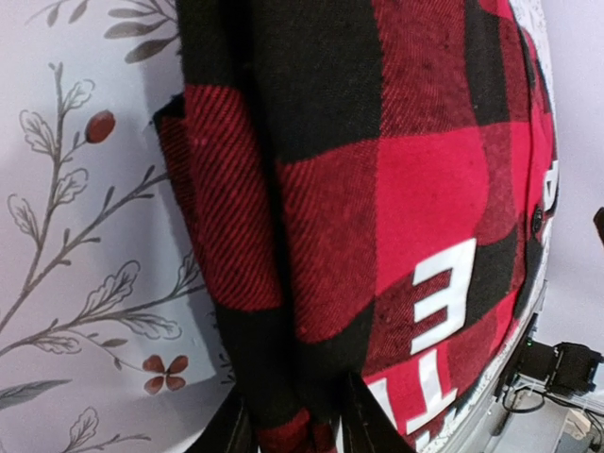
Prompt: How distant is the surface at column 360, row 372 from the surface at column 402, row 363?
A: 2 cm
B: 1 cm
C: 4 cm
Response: A

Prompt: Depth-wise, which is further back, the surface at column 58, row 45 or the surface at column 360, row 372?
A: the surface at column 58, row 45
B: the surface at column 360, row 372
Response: B

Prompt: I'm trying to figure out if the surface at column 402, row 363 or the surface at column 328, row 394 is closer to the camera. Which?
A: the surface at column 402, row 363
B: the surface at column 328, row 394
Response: B

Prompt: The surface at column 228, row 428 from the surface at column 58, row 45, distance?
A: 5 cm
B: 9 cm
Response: B

